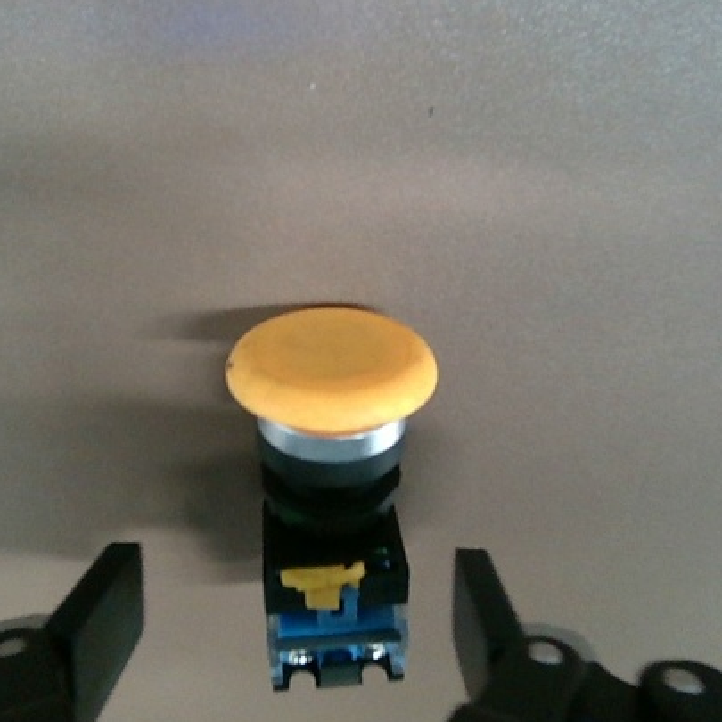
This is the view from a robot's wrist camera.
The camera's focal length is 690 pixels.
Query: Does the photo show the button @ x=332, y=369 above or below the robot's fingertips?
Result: Above.
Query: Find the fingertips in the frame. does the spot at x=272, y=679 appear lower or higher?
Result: Lower.
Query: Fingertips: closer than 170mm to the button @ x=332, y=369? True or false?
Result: True.
